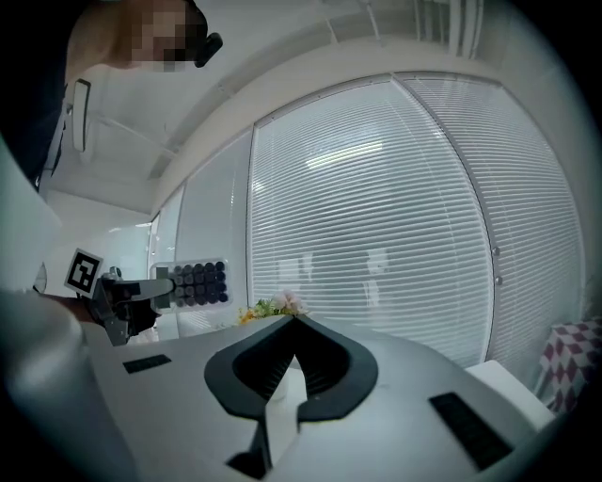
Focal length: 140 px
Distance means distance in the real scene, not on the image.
Please compute the straight-line distance between pixel 410,248 and pixel 287,265. Round it. Answer: 48 cm
Pixel 426,221 — depth? Round it. Answer: 39 cm
Judging by depth only, is pixel 198,231 nearer to the viewer than pixel 357,130? Reply YES or NO. Answer: NO
Could you work out the distance between pixel 371,279 and pixel 357,130? Round it. Answer: 65 cm
Which is closer to where the photo was taken from, pixel 287,265 or pixel 371,279? Answer: pixel 371,279
Could you figure out which of pixel 199,207 and pixel 410,248 is farther away? Answer: pixel 199,207
I'd like to know the distance between pixel 199,207 and pixel 198,231. Round it. Answer: 21 cm
